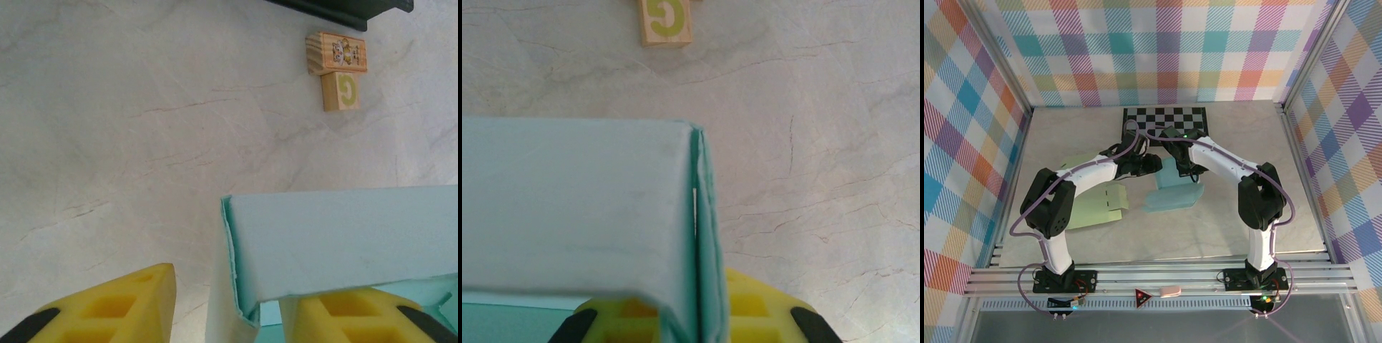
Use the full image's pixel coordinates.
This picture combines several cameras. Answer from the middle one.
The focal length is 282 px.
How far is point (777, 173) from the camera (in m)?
0.220
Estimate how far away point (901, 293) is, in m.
0.287
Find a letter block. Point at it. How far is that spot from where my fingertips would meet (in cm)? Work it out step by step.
Where the fingertips would meet: at (692, 278), depth ≈ 9.3 cm
Letter block: at (666, 21), depth ≈ 16.5 cm
Forward = object depth - fingertip depth = 16.5 - 9.3 = 7.2 cm
Right of the fingertips ≈ -1.4 cm
Down from the fingertips ≈ -12.4 cm
Total distance = sqrt(forward^2 + right^2 + down^2) = sqrt(7.2^2 + (-1.4)^2 + (-12.4)^2) = 14.4 cm
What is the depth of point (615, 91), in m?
0.174
